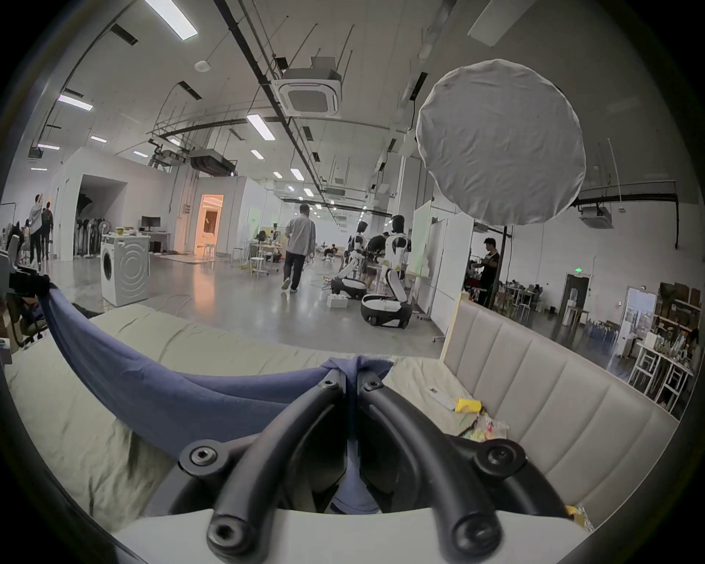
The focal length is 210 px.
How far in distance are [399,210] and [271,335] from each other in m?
5.000

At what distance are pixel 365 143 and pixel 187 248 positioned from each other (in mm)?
7209

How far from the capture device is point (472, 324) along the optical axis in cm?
80.4

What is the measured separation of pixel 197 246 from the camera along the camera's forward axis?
19.197ft

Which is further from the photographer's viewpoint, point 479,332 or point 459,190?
point 459,190

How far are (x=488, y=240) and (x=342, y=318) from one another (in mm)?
3101

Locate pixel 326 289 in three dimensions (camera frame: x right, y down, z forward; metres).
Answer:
(-0.580, 0.160, 4.558)

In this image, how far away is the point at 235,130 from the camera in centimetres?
502.4

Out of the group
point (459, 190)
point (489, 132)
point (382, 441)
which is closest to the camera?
point (382, 441)

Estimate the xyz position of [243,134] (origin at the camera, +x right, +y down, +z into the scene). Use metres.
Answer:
(-3.736, -5.058, 5.308)

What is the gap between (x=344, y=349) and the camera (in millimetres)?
2034

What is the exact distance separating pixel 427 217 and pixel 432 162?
2.948m

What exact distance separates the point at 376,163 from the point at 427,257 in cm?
483.6

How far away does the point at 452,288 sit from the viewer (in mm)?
2631

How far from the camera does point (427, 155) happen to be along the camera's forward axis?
2.939 feet

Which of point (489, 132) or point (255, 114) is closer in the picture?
point (489, 132)

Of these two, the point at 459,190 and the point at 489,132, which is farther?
the point at 459,190

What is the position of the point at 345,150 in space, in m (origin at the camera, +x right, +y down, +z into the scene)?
(-0.258, -4.672, 6.452)

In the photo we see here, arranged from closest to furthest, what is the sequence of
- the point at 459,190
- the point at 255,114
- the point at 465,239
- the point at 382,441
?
the point at 382,441
the point at 459,190
the point at 465,239
the point at 255,114

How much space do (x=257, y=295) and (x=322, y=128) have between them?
223.36 inches

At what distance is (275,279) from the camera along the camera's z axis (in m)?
4.844

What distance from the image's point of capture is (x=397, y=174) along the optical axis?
20.785 ft

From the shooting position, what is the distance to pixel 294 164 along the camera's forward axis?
6.409 m
